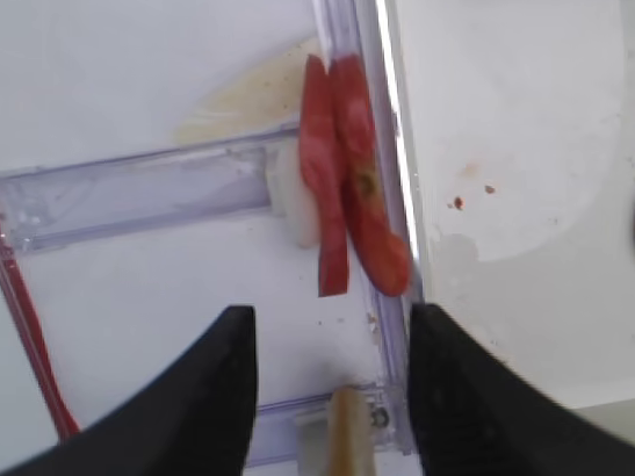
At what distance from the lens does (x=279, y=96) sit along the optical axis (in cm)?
24.2

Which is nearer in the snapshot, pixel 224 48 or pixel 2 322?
pixel 224 48

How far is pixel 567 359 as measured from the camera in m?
0.29

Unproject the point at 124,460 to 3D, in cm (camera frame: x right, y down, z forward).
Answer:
(-2.1, 2.5, 6.5)

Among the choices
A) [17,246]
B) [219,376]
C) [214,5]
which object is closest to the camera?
[219,376]

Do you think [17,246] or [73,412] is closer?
[17,246]

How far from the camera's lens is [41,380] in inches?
11.32

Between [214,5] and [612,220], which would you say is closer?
[214,5]

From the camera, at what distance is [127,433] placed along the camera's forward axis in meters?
0.07

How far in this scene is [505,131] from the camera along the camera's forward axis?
9.78 inches

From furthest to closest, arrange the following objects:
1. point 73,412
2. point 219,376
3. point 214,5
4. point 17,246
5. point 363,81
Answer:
point 73,412 → point 17,246 → point 214,5 → point 363,81 → point 219,376

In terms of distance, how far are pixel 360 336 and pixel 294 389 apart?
0.147 ft

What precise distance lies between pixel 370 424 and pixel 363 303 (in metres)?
0.07

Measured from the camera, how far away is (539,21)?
23.2 centimetres

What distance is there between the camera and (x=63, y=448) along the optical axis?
0.07 m

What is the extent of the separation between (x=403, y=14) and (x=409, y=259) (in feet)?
0.34

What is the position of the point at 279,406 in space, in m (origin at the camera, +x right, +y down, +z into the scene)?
(-0.020, 0.087, 0.298)

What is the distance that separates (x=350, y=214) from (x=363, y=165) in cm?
1.9

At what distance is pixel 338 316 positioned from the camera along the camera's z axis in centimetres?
28.2

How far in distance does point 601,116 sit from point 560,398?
5.79 inches

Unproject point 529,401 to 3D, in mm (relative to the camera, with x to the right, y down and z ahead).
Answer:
(29, 22, 79)

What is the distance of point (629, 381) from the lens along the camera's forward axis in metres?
0.30

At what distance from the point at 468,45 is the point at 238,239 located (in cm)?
13.2
